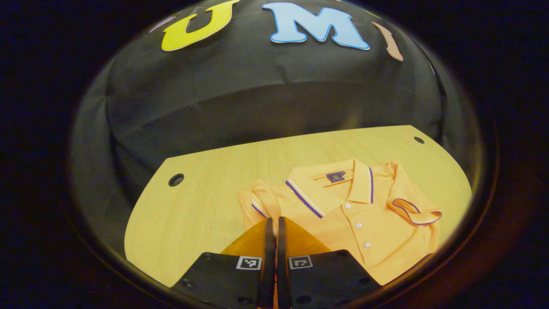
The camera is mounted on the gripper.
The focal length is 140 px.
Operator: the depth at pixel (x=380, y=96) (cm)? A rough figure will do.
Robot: Roughly 34cm.
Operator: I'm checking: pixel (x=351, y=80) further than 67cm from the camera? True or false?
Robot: false
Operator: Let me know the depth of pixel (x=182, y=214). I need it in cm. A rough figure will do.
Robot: Looks like 21cm.
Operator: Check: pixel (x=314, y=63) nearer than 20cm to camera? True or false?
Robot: false
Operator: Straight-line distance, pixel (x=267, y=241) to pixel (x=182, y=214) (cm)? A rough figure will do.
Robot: About 22cm apart.
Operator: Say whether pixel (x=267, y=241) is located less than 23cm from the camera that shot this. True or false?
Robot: true
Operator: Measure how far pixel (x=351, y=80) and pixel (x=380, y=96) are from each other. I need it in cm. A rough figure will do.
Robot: About 15cm.
